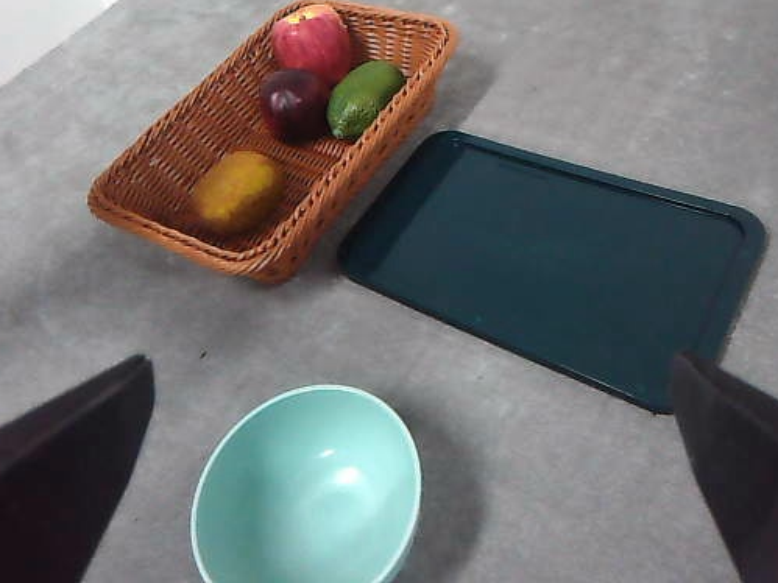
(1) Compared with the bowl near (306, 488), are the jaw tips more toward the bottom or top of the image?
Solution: Top.
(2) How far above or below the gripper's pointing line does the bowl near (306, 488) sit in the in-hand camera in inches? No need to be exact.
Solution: down: 9
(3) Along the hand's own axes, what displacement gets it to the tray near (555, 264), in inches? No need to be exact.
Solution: right: 4, down: 5 and forward: 13
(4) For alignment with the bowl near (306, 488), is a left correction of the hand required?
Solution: Yes.
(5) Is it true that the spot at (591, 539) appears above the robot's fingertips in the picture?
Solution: No.
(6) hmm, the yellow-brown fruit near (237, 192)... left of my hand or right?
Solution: left
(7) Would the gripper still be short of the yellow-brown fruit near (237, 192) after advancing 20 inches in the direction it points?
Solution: No.
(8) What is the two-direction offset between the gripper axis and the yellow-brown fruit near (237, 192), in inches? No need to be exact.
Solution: left: 5 and down: 4
